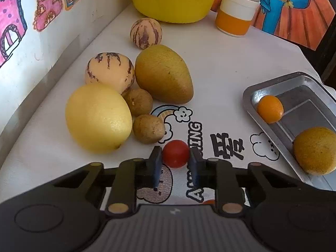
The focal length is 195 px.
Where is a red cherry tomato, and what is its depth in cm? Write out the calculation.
Position in the image: (176, 153)
Edges: (176, 139), (176, 168)
Size in pixels = 168 - 139 = 29 px
Physical size ≈ 2.0 cm
Depth = focal length × physical size / size in pixels = 195 × 2.0 / 29 = 13.4 cm
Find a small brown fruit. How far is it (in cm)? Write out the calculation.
Position in the image: (148, 128)
Edges: (147, 114), (150, 143)
Size in pixels = √((150 - 147)² + (143 - 114)²) = 29 px
Physical size ≈ 2.6 cm
Depth = focal length × physical size / size in pixels = 195 × 2.6 / 29 = 17.5 cm
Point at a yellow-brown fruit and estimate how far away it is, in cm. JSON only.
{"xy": [317, 150], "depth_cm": 15.5}
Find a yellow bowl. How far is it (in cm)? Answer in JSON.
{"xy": [171, 1], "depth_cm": 30.6}
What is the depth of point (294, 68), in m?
0.363
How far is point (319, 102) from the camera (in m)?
0.276
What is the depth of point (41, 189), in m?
0.060
